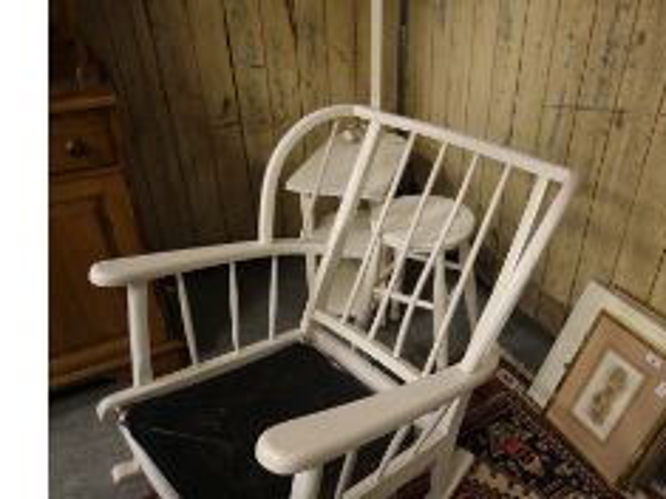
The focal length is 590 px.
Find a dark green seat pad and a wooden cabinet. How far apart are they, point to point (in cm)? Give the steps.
Dark green seat pad: pixel (230, 435), depth ≈ 108.5 cm
Wooden cabinet: pixel (89, 242), depth ≈ 149.4 cm
Offset in the image plane ≈ 59.8 cm
Depth offset = 149.4 - 108.5 = 40.9 cm
Total distance = √(offset in the image plane² + depth offset²) = √(59.8² + 40.9²) = 72.4 cm
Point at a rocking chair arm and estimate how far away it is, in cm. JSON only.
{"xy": [361, 421], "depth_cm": 81.5}
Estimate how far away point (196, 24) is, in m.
1.93
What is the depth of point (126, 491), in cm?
144.7
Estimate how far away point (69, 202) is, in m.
1.44
